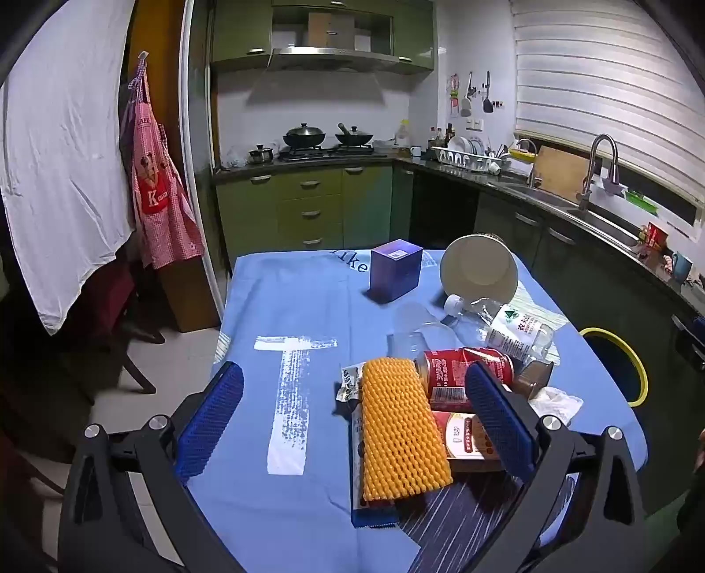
[request] i need the depth for point (321, 121)
A rough figure will do.
[reply] The camera is 194 cm from point (321, 121).
[request] Check whether point (186, 463) lies at a greater depth than point (491, 167). (yes/no)
[reply] No
[request] What is the distance between point (321, 121) and point (523, 407), measured point to point? A rough figure will do.
[reply] About 239 cm.
[request] How far away does point (523, 407) sit from the point where this was shot? A rough figure will do.
[reply] About 7 cm.
[request] In this picture, how far from the camera is point (337, 94)? A rough figure will do.
[reply] Its depth is about 185 cm.
